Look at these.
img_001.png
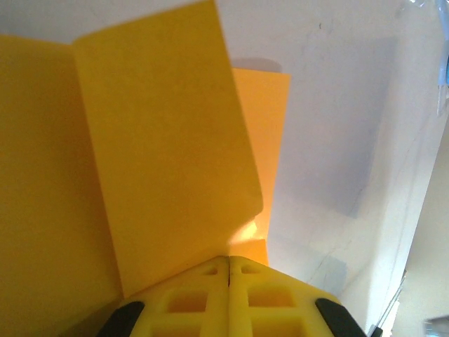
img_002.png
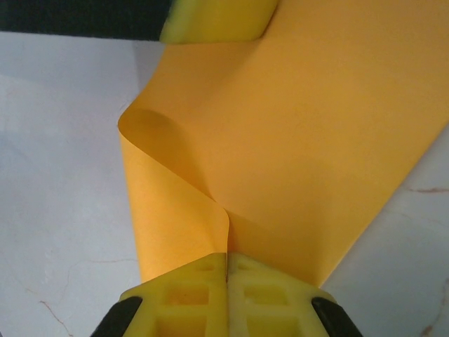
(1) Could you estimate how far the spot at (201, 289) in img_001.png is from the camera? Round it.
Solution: The spot at (201, 289) in img_001.png sits 7 centimeters from the camera.
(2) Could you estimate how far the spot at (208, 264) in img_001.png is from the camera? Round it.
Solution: From where the picture was taken, the spot at (208, 264) in img_001.png is about 8 centimeters away.
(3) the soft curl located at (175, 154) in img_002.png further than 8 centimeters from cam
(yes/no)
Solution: Yes.
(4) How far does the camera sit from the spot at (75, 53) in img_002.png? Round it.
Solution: The spot at (75, 53) in img_002.png sits 15 centimeters from the camera.
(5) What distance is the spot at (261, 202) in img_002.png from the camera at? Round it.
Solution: The spot at (261, 202) in img_002.png appears at a camera distance of 9 centimeters.
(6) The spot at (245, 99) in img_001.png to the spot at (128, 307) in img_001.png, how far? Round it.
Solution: The direct distance between the spot at (245, 99) in img_001.png and the spot at (128, 307) in img_001.png works out to 6 centimeters.
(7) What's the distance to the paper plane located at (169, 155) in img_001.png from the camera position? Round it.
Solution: Relative to the camera, the paper plane located at (169, 155) in img_001.png sits at a depth of 6 centimeters.
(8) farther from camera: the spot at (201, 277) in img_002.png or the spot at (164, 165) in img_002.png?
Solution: When the spot at (201, 277) in img_002.png and the spot at (164, 165) in img_002.png are compared by camera distance, the farther is the spot at (164, 165) in img_002.png.
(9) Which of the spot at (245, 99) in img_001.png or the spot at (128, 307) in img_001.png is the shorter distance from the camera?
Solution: Comparing the spot at (245, 99) in img_001.png with the spot at (128, 307) in img_001.png, the nearer to the camera is the spot at (128, 307) in img_001.png.
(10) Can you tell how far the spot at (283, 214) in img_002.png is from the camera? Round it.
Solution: Relative to the camera, the spot at (283, 214) in img_002.png sits at a depth of 9 centimeters.
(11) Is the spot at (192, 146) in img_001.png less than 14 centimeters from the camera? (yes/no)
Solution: Yes.
